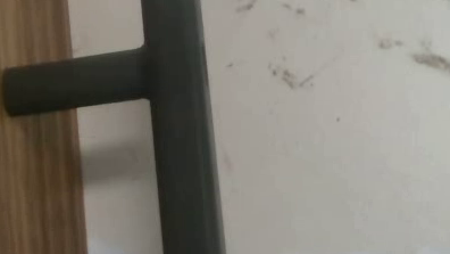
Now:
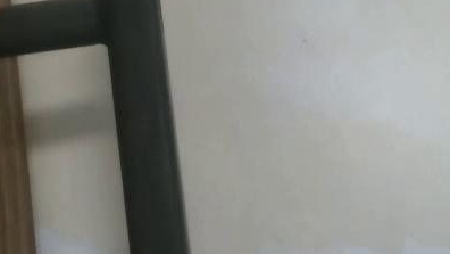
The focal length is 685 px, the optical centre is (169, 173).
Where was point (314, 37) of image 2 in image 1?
out of view
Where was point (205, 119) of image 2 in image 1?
out of view
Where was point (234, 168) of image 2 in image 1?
out of view
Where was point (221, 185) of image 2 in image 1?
out of view
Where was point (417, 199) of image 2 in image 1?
out of view
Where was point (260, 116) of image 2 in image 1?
out of view
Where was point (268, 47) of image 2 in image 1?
out of view
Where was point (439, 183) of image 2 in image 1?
out of view
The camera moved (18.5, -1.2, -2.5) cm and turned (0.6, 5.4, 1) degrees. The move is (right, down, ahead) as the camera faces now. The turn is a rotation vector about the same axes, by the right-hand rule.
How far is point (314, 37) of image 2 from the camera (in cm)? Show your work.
Match in image 1: out of view, so can't triangulate
Estimated depth ≈ 24.2 cm
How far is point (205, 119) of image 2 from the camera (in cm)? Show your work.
Match in image 1: out of view, so can't triangulate
Estimated depth ≈ 24.3 cm
